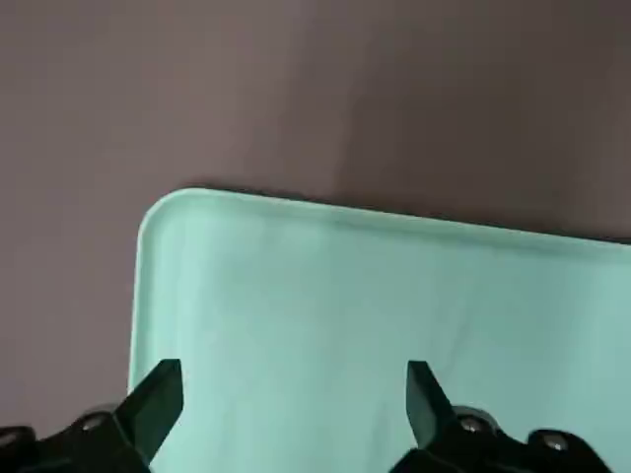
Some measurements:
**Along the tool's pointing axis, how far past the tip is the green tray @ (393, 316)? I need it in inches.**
3.0 in

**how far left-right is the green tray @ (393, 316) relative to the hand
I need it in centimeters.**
right 5.3 cm

